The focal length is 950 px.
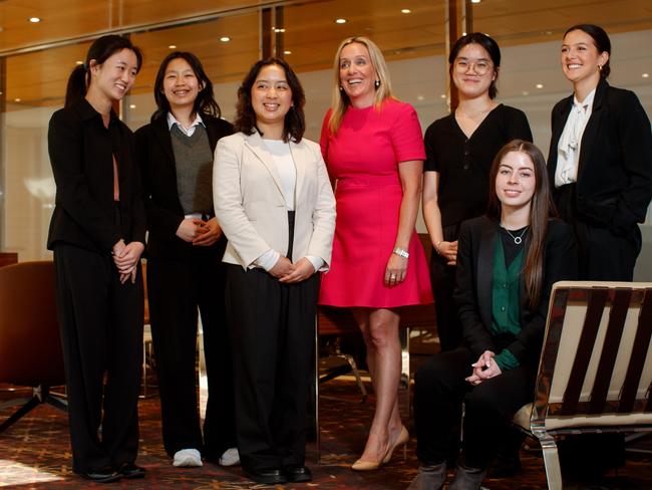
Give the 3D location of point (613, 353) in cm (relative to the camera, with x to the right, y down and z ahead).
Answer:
(86, 32, 284)

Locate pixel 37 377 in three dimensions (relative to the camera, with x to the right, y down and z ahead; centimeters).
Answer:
(-143, 66, 473)

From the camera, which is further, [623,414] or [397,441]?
[397,441]

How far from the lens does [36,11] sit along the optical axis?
25.3 feet

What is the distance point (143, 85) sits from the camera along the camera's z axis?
7957 mm

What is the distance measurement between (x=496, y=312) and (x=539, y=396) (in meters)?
0.44

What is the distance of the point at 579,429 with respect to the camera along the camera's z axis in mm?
2900

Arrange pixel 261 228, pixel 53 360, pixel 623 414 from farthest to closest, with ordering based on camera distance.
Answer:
pixel 53 360 → pixel 261 228 → pixel 623 414

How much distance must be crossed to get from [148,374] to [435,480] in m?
4.61

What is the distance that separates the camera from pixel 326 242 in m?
3.62

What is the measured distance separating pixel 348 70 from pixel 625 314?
156 centimetres

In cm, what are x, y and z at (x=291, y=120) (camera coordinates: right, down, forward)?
(-14, -49, 376)

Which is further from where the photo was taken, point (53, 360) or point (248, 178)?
point (53, 360)

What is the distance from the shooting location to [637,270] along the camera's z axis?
17.8ft

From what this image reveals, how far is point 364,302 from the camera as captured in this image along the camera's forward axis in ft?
12.4

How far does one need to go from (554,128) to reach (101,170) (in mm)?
1739

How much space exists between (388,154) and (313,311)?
691mm

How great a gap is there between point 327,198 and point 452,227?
0.50 meters

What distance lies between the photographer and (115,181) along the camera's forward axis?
144 inches

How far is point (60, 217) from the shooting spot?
3.54 metres

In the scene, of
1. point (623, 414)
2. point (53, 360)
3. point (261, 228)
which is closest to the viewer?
point (623, 414)

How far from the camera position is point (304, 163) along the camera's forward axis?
3.68m

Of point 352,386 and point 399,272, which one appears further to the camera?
point 352,386
